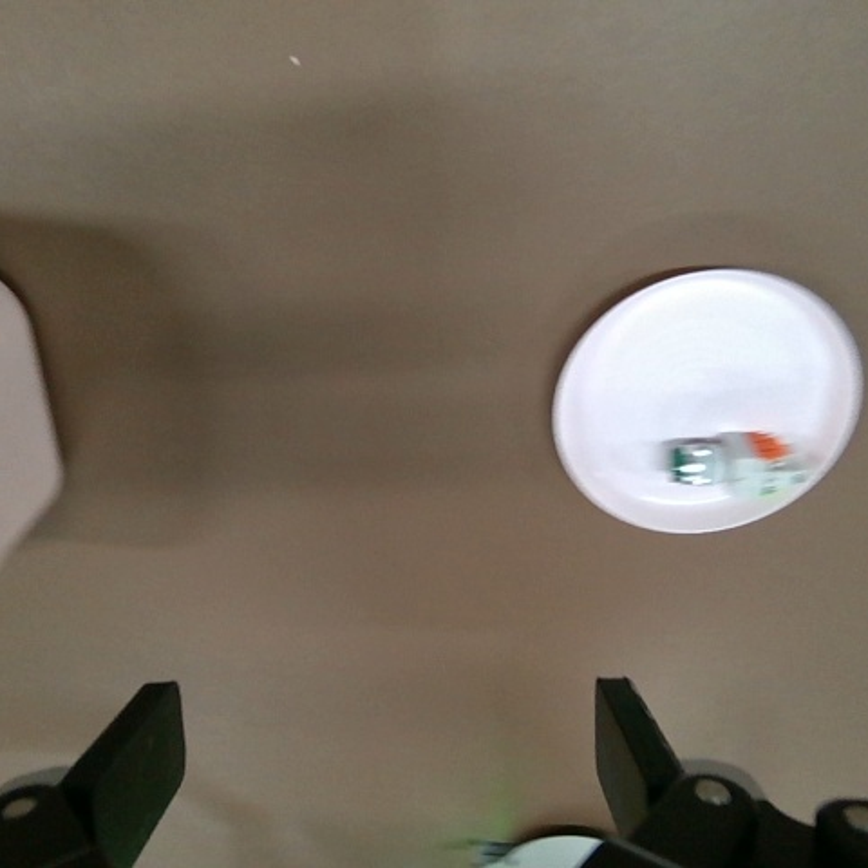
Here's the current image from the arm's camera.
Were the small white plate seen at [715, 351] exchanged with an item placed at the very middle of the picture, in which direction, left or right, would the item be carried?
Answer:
Right
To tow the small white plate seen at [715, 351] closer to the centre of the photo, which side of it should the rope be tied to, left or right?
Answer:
Left
